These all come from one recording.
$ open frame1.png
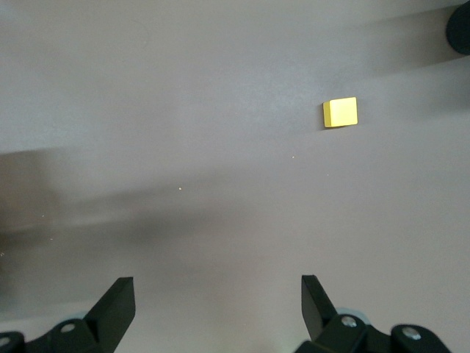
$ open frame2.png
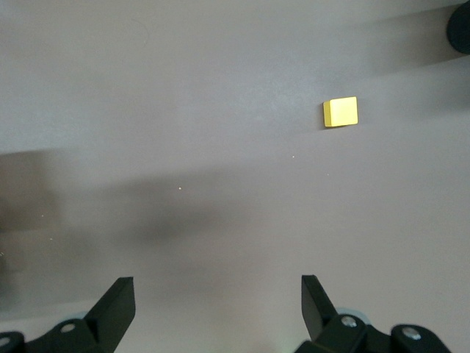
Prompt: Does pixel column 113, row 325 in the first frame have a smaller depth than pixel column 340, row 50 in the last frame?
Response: Yes

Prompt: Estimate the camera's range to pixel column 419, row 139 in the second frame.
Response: 57.8 cm

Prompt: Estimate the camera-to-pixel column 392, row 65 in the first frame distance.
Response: 55.8 cm

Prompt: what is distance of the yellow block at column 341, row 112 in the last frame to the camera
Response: 52.7 cm

